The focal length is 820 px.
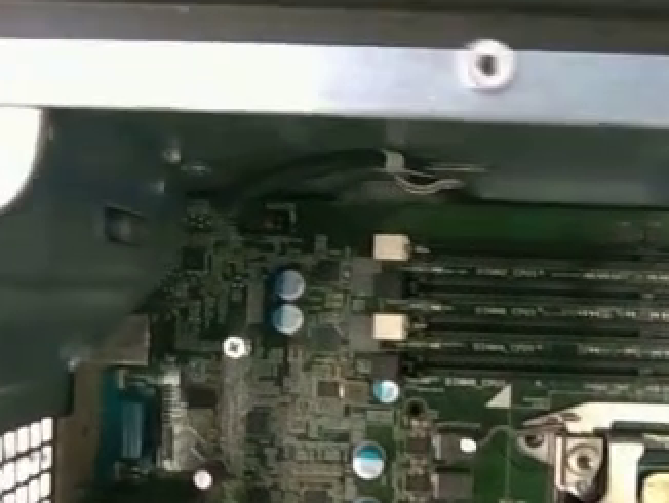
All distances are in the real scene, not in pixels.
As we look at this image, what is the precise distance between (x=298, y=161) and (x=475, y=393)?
8.8cm

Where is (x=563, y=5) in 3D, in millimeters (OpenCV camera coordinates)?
(21, -22, 73)

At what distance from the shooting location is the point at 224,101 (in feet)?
0.248

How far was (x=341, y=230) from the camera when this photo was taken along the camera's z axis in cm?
22.3

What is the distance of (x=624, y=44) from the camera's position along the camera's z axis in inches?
2.91

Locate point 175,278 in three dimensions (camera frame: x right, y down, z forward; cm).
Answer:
(-4.3, 0.7, 22.5)

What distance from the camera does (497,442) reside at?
0.219m

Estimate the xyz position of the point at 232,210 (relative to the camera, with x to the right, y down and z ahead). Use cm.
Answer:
(-2.7, -1.1, 22.3)

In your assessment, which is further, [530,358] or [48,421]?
[530,358]

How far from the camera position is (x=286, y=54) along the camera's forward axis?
0.247ft

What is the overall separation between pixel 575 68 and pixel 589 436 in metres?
0.161

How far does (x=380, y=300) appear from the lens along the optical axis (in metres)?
0.219

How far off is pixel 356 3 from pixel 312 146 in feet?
0.287

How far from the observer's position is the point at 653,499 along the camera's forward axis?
20.8 cm

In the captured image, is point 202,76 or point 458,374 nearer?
point 202,76

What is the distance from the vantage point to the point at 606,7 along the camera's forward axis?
0.073 m

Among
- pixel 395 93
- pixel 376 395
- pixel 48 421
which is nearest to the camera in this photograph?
pixel 395 93

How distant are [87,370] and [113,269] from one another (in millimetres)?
64

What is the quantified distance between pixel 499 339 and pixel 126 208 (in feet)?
0.375

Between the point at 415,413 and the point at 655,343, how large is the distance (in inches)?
2.67

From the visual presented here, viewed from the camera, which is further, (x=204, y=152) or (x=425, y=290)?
(x=425, y=290)

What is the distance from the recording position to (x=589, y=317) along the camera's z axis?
0.218 m

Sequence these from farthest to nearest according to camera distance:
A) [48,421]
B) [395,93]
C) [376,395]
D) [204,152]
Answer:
[376,395] → [48,421] → [204,152] → [395,93]
